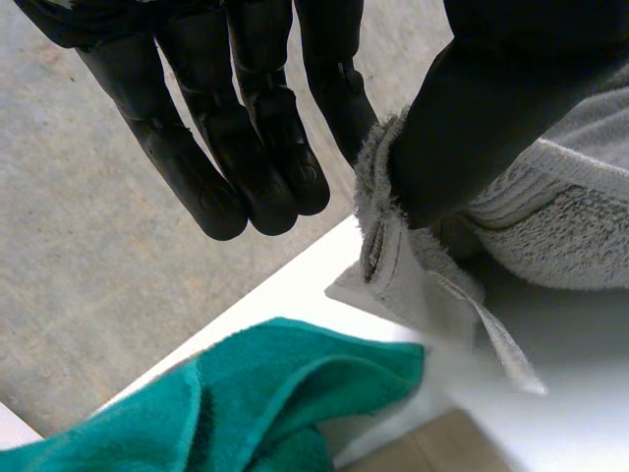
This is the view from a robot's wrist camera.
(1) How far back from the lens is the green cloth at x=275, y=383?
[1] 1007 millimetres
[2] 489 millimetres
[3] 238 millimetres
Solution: [3] 238 millimetres
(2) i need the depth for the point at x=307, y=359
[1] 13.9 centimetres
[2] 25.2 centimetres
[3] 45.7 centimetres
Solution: [2] 25.2 centimetres
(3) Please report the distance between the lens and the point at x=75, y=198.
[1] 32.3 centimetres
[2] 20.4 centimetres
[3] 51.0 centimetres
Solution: [3] 51.0 centimetres
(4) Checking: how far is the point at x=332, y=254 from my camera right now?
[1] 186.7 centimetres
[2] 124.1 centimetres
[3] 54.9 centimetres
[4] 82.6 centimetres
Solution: [3] 54.9 centimetres
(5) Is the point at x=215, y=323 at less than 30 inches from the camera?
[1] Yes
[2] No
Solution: [1] Yes
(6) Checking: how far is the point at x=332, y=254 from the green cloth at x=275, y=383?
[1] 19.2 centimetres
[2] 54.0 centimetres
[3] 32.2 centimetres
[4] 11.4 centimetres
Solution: [3] 32.2 centimetres
